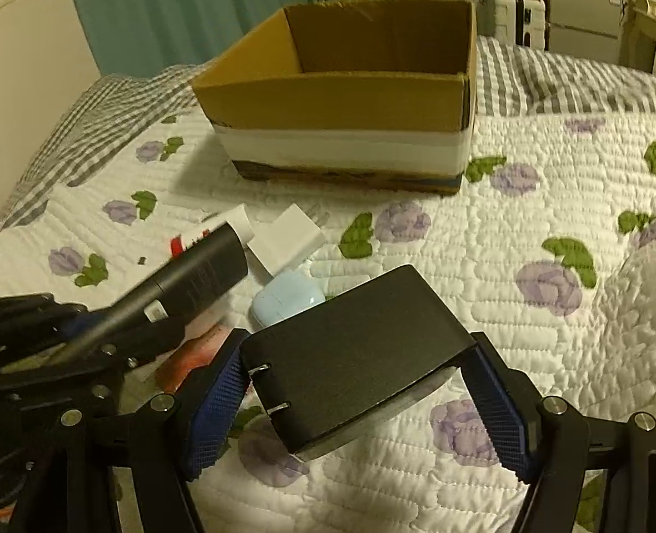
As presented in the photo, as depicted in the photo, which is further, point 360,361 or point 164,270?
point 164,270

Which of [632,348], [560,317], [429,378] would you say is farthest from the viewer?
[560,317]

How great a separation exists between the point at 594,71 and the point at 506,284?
0.446 metres

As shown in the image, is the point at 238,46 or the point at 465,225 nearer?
the point at 465,225

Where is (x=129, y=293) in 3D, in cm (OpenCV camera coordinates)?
(-10.4, 1.6, 15.7)

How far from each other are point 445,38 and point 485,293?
0.276 metres

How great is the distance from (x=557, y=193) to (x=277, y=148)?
0.238 metres

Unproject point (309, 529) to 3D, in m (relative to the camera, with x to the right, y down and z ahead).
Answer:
(-0.014, 0.142, 0.145)

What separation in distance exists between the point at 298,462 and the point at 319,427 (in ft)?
0.350

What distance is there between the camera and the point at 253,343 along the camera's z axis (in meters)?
0.099

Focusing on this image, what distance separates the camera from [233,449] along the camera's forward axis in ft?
0.584

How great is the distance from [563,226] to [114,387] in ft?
0.961

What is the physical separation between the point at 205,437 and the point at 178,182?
340 millimetres

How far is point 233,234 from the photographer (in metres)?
0.192

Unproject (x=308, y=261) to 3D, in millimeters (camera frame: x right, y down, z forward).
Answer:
(-16, -4, 274)

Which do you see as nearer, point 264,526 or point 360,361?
point 360,361

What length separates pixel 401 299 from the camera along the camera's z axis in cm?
10.6

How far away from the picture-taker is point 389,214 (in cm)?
26.9

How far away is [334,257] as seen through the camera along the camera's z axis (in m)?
0.267

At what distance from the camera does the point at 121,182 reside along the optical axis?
35.4 cm

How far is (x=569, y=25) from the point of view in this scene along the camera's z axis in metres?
1.022

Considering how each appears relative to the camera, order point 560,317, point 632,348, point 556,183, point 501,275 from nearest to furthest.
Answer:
point 632,348, point 560,317, point 501,275, point 556,183

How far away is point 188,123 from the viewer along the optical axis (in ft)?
1.334
